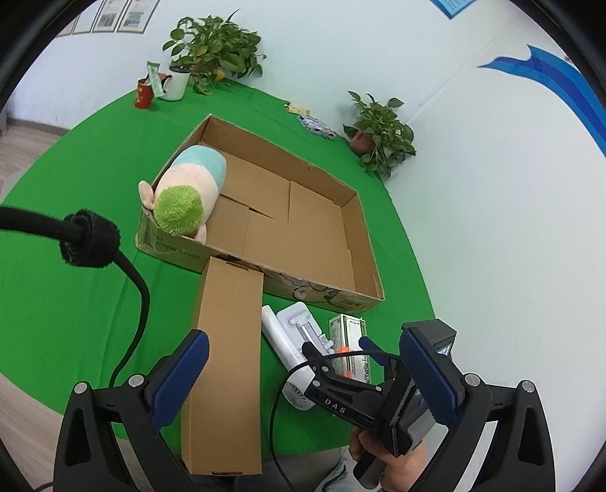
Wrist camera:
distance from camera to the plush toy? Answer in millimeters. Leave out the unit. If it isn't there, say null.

251

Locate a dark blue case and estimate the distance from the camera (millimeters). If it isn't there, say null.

null

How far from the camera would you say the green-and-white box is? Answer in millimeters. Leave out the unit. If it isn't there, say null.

382

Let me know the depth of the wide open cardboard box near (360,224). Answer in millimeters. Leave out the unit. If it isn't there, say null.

569

